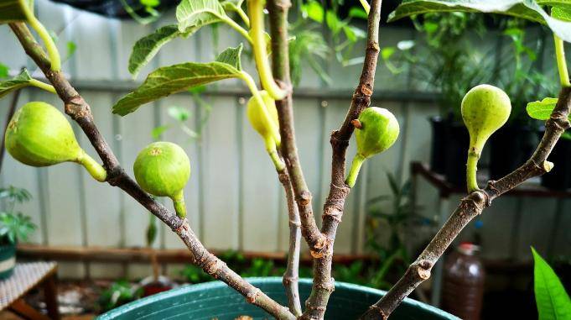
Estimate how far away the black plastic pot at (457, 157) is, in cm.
133.9
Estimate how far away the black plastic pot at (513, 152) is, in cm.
133.6
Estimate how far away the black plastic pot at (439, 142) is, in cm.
151.8
